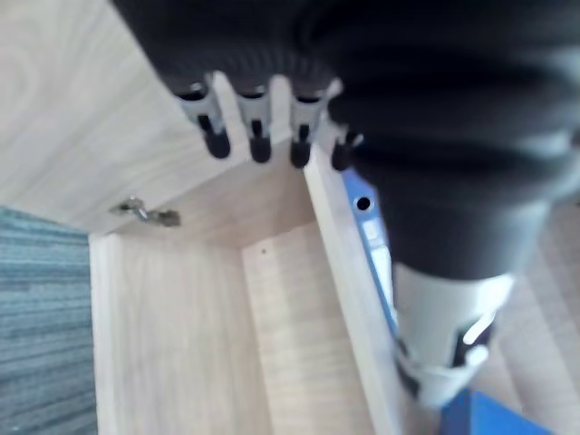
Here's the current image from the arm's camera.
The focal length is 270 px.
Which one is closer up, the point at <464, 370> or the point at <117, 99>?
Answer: Measured from the camera, the closer of the point at <464, 370> and the point at <117, 99> is the point at <464, 370>.
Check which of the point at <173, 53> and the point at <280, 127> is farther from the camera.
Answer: Of the point at <173, 53> and the point at <280, 127>, the one with the larger depth is the point at <280, 127>.
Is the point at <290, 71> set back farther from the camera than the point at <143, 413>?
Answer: No.
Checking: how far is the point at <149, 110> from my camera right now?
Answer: The distance from the camera to the point at <149, 110> is 26.6 centimetres.
